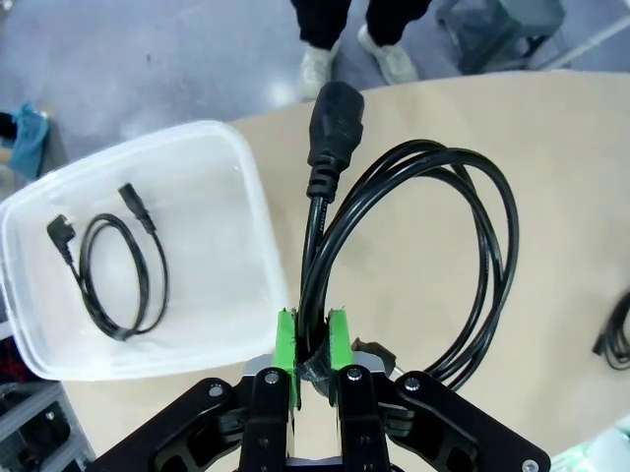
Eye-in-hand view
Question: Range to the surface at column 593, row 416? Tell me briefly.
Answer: Its depth is about 41.7 cm.

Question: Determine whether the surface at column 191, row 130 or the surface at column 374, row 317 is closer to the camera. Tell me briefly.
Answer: It looks like the surface at column 191, row 130 is nearer.

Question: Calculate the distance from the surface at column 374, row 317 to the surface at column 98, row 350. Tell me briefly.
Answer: Roughly 34.8 cm.

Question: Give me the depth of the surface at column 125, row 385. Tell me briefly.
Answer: Close to 42.8 cm.

